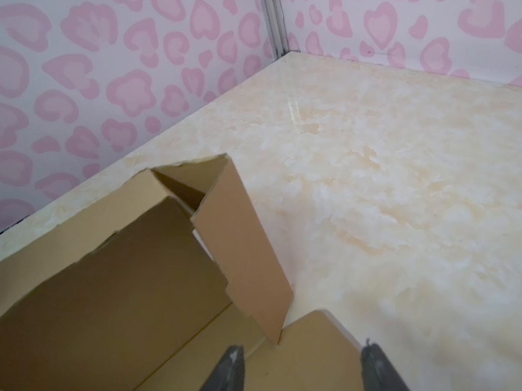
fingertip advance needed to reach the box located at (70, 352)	63 mm
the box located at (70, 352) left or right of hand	Left
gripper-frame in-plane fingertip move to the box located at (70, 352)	Left by 157 mm, down by 82 mm
